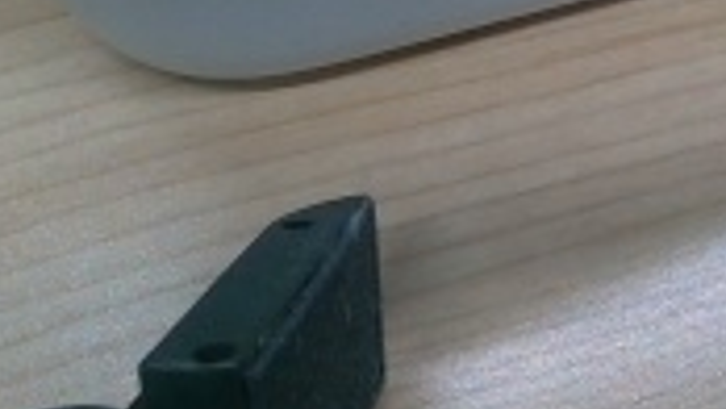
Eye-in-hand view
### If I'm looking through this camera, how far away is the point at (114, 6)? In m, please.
Maybe 0.122 m.

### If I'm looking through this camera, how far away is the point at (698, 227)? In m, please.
Maybe 0.111 m.

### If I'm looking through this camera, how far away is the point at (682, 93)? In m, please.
Maybe 0.121 m.

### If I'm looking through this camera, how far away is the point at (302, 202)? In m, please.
Maybe 0.124 m.

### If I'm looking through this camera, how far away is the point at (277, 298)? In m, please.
Maybe 0.076 m.

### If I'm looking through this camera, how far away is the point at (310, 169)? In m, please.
Maybe 0.126 m.

